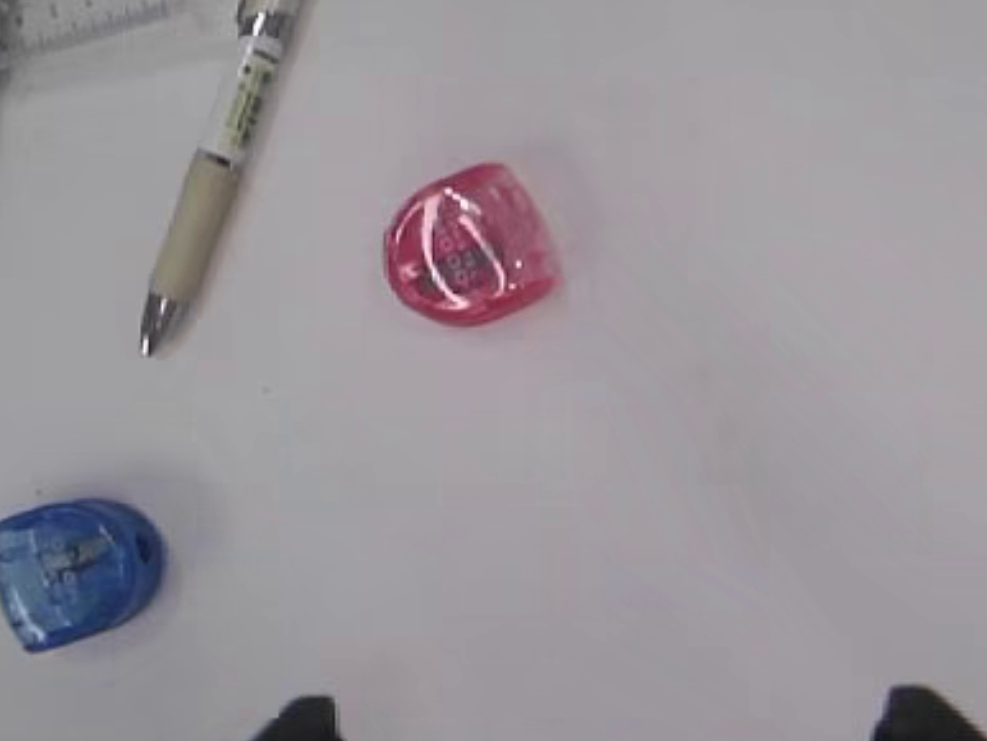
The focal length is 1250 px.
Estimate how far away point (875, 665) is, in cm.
33.1
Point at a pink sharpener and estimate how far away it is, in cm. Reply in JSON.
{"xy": [471, 246], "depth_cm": 31.8}
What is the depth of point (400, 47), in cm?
33.3
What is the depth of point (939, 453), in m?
0.328
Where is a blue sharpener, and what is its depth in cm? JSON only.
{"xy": [77, 571], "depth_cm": 32.6}
